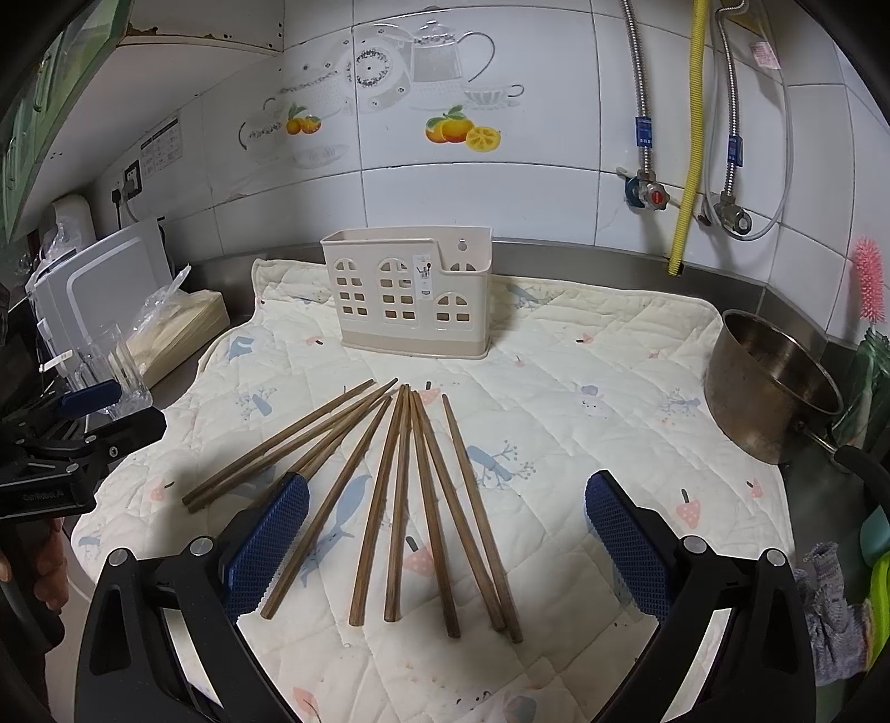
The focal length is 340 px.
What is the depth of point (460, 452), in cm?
28.0
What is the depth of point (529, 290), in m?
0.442
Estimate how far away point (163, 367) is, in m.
0.416
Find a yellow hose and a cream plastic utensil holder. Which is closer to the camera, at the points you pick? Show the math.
Yellow hose: at (693, 182), depth ≈ 30.4 cm
Cream plastic utensil holder: at (409, 290), depth ≈ 36.3 cm
Comparison: 30.4 < 36.3
Closer to the camera: yellow hose
